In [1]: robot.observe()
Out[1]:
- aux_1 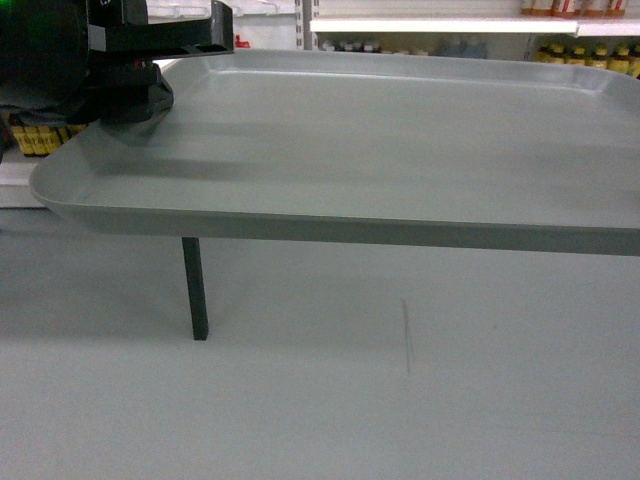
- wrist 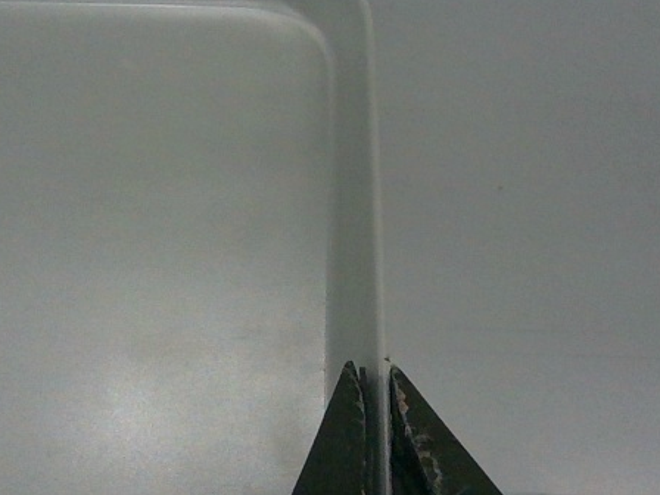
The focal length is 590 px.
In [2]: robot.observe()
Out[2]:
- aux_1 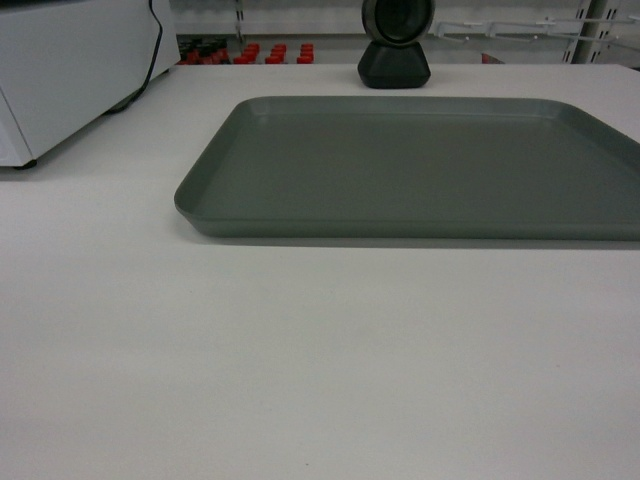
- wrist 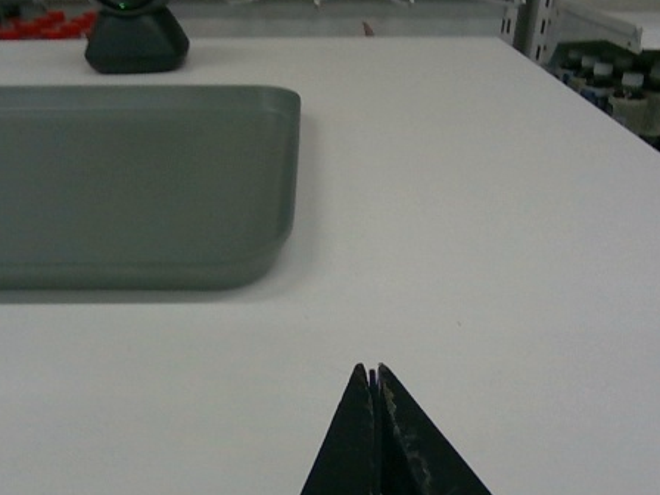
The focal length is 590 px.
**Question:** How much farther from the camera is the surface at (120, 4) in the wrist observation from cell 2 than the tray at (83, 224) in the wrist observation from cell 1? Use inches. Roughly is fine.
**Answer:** 16

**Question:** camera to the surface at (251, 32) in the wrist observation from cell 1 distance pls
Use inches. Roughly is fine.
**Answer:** 6

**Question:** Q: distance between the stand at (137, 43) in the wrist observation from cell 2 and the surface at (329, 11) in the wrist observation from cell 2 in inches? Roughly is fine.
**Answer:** 28

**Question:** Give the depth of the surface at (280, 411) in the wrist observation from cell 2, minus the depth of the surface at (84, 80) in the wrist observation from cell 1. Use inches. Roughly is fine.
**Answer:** 2

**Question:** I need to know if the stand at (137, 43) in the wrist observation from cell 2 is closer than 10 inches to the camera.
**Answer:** no

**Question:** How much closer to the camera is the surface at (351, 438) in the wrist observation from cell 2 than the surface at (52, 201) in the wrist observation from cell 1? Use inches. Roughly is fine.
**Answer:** 2

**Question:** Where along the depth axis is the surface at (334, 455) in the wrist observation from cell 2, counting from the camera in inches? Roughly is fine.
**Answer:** 3

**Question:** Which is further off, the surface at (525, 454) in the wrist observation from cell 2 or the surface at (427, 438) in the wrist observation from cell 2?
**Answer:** surface at (525, 454) in the wrist observation from cell 2

